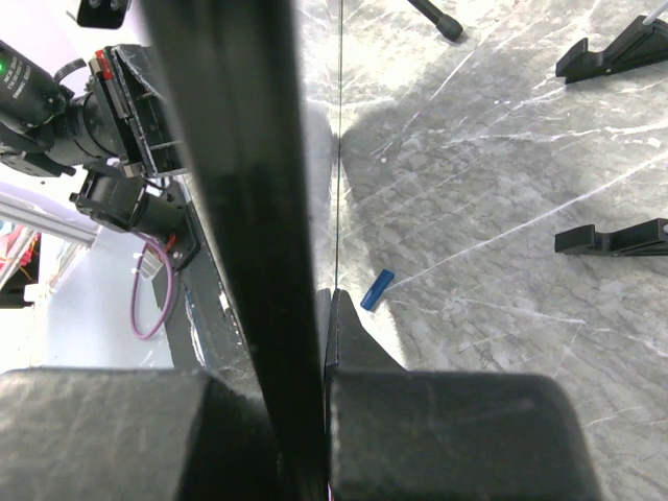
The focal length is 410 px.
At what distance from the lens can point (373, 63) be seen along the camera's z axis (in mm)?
501

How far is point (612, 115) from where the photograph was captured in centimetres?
30.2

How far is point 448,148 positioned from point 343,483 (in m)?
0.385

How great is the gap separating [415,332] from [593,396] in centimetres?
13.2

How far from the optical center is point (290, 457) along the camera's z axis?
67 millimetres

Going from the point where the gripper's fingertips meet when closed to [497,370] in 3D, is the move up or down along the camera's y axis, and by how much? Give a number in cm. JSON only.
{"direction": "down", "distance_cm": 6.8}

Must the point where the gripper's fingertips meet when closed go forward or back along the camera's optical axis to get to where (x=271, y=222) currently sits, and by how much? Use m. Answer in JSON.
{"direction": "back", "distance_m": 0.097}

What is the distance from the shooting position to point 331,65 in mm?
554

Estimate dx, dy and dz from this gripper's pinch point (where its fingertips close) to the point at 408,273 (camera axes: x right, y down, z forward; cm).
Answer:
(6.4, 0.4, 21.6)

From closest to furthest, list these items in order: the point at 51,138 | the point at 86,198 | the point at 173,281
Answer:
the point at 51,138 → the point at 86,198 → the point at 173,281

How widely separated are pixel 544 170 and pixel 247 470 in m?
0.331

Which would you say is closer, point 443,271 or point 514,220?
point 514,220

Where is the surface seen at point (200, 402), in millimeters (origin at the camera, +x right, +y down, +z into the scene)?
(-12, 13, 34)

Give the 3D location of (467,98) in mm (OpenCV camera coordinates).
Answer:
(120, -144, 392)

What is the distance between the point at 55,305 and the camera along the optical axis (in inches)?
35.66

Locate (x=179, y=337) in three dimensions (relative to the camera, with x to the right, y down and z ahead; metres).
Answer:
(-0.219, 0.119, 0.550)

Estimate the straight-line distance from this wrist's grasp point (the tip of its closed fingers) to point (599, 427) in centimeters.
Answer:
20.6

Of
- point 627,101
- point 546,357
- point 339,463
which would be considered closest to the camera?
point 339,463

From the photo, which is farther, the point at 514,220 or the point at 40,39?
the point at 40,39

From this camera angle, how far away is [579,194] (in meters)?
0.297

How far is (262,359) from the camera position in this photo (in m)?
0.062

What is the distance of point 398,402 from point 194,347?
536 mm

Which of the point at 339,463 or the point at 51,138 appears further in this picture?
the point at 51,138

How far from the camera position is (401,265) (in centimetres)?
37.3

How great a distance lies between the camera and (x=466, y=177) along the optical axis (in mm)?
362

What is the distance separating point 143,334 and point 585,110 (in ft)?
2.030

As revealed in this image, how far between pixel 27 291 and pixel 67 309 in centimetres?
56.1
